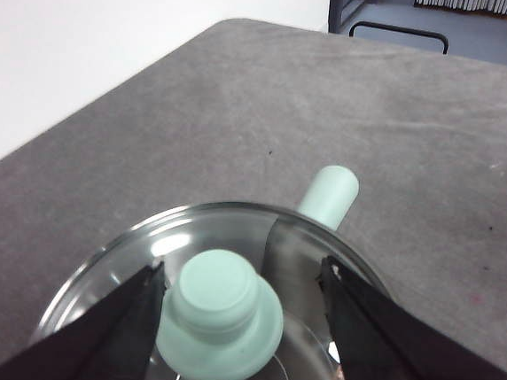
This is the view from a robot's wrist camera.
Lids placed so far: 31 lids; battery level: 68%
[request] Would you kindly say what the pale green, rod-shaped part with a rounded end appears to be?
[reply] A pot or pan handle
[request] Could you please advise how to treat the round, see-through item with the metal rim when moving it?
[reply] Lift gently and avoid knocking it
[request] Give me the depth of the mint-green knob seen at (x=219, y=311). (Unit: inches)
[reply] 5.3 inches
[request] the move, not forward, that aims the claw at the mint-green knob seen at (x=219, y=311) (inches)?
[reply] 0.4 inches to the left / 0.8 inches down
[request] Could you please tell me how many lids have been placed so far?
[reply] 31 lids
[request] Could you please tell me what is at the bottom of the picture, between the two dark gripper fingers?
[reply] It is the mint-green knob of a lid.
